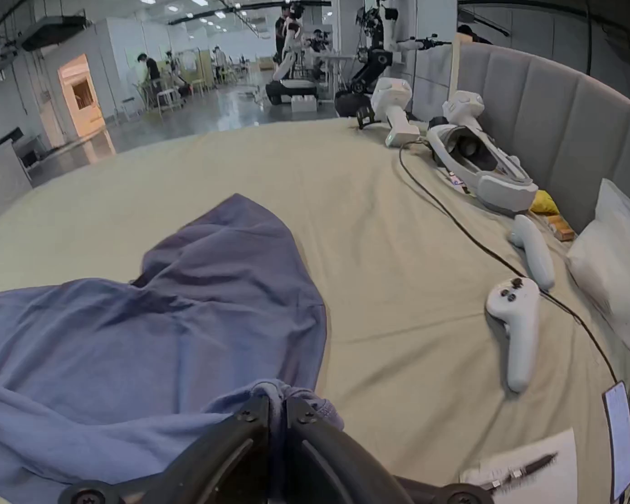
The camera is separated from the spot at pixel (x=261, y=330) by 21 cm.
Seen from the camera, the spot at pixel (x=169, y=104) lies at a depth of 428 cm.
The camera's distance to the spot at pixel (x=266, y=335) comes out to 21 cm.
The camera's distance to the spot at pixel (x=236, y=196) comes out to 35 cm.
